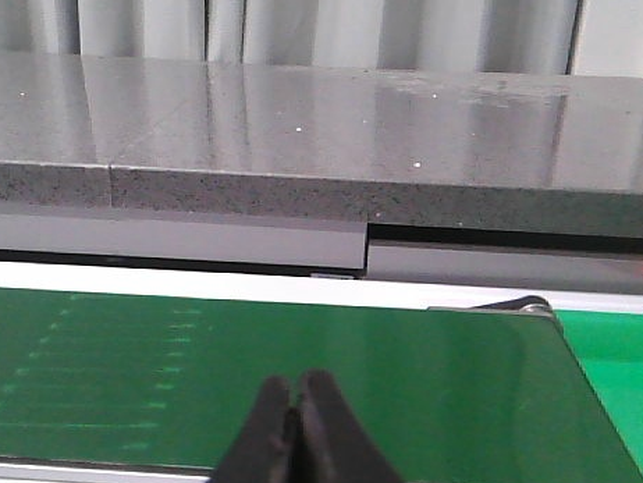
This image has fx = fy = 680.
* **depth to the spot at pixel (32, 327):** 37.8 cm
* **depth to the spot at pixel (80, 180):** 57.4 cm
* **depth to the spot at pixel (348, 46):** 114.6 cm
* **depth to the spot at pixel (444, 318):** 40.8 cm
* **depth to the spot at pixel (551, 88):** 101.0 cm
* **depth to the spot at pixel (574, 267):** 60.7 cm
